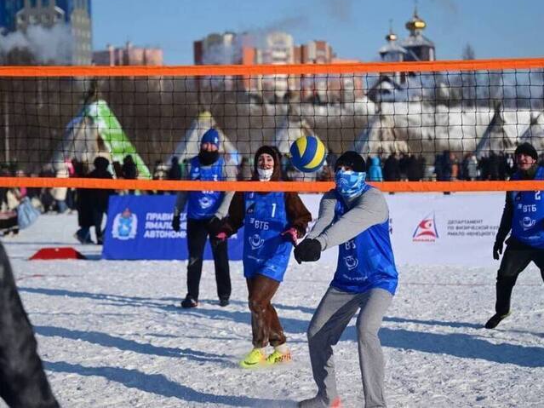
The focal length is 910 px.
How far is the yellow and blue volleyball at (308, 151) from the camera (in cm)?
726.6
